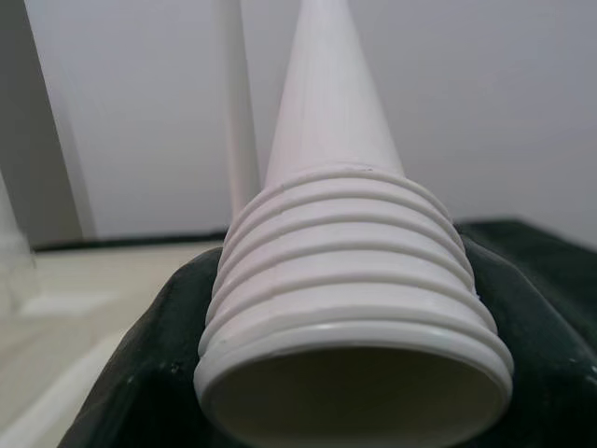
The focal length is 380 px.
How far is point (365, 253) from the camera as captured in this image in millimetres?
55

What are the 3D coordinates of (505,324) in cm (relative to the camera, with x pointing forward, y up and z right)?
(6.0, -1.7, 3.3)

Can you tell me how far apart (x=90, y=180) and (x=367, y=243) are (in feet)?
2.125

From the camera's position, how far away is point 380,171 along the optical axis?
6.1 centimetres

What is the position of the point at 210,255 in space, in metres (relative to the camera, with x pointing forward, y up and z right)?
(0.076, -0.008, -0.018)

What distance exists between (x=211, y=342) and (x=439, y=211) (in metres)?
0.044

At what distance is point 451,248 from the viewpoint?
61 mm

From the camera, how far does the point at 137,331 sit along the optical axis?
6.2cm

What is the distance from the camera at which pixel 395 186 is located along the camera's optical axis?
6.2 cm

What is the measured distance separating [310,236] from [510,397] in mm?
39

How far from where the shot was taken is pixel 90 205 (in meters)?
0.611

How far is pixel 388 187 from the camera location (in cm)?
6.1

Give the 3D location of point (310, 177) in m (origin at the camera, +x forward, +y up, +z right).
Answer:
(0.061, 0.006, 0.002)

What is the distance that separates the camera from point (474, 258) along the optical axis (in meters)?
0.071

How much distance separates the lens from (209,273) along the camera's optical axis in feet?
0.232
